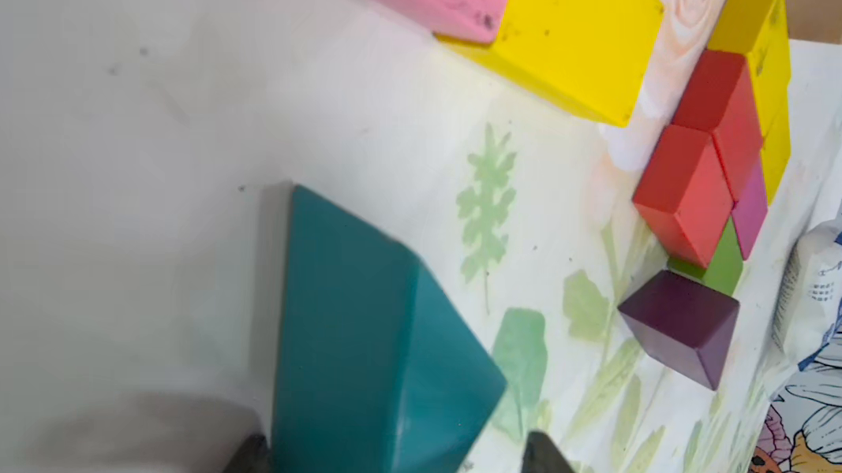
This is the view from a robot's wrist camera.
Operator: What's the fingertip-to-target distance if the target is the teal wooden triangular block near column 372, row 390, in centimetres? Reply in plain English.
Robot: The teal wooden triangular block near column 372, row 390 is located 2.9 cm from the end effector's fingertips.
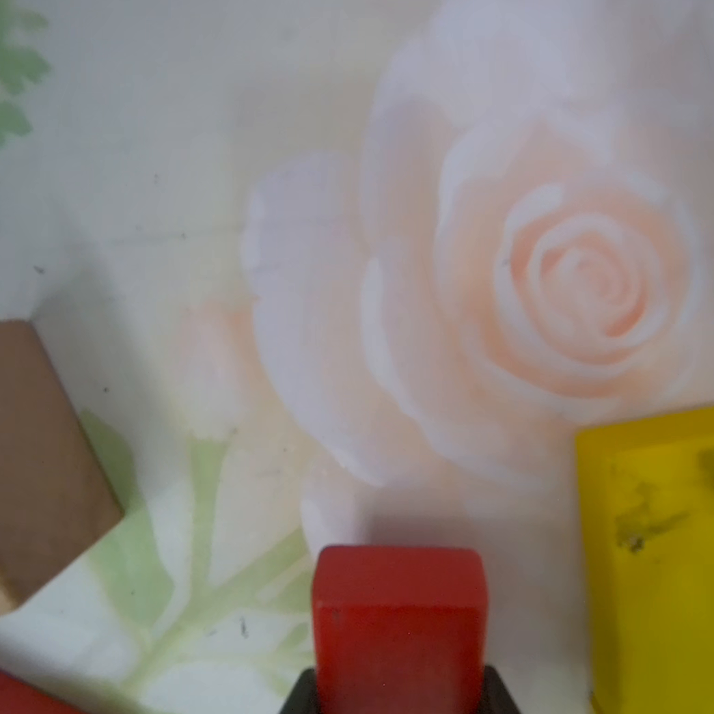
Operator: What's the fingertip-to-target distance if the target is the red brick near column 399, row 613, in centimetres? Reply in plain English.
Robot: The red brick near column 399, row 613 is located 2.9 cm from the end effector's fingertips.
